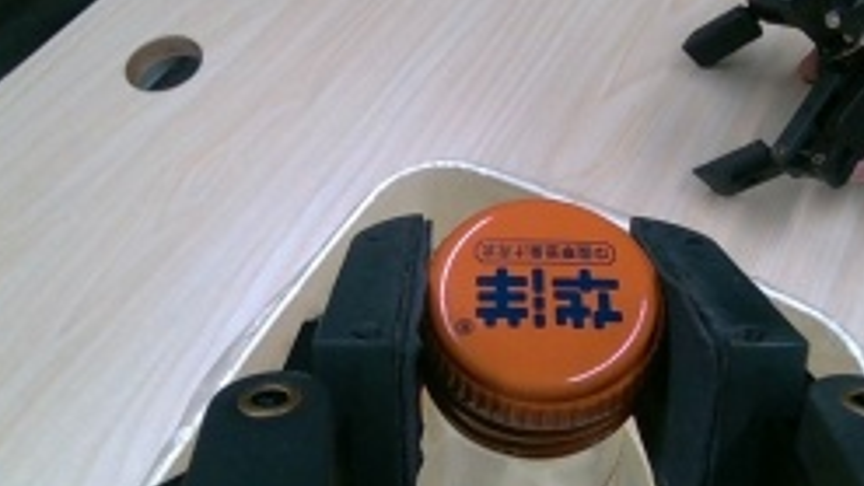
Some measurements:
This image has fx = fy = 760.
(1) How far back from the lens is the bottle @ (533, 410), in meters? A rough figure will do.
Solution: Approximately 0.08 m.
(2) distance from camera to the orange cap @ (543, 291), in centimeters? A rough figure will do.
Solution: Approximately 9 cm.
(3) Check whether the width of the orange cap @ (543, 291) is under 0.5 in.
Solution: No.
